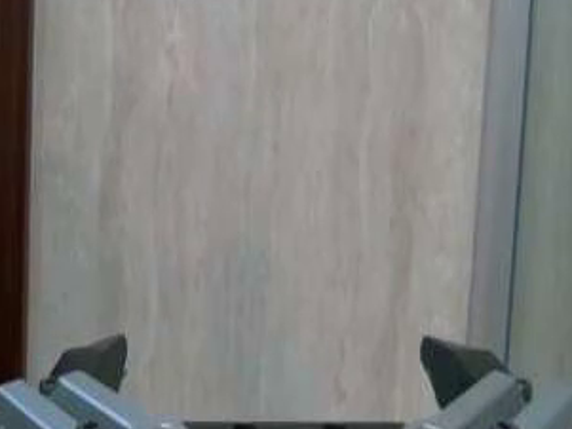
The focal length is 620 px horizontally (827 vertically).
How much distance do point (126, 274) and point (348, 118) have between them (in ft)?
0.94

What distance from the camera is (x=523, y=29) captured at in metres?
0.68

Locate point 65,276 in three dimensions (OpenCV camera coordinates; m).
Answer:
(-0.251, 0.052, 0.682)

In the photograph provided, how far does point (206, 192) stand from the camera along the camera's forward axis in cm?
69.1

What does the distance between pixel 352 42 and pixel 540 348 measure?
33.8 cm

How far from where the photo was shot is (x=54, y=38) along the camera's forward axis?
25.56 inches

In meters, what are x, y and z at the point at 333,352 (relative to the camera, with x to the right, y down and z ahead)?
(0.053, 0.119, 0.733)

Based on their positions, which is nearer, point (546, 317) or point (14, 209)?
point (14, 209)

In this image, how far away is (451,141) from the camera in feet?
2.37

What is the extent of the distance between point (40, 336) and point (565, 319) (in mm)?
604

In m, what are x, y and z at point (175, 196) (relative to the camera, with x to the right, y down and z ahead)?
(-0.126, -0.016, 0.687)

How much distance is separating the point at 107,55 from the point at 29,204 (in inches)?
5.91

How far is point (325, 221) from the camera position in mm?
713

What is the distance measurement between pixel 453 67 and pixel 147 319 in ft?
1.36

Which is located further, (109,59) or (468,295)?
(468,295)

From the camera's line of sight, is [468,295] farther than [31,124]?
Yes

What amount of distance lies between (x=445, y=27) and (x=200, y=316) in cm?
37.6

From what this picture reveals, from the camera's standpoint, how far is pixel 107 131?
2.194 feet

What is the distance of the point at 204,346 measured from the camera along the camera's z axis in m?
0.71

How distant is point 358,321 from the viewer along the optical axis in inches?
28.83

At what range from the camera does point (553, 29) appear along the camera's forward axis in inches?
27.01
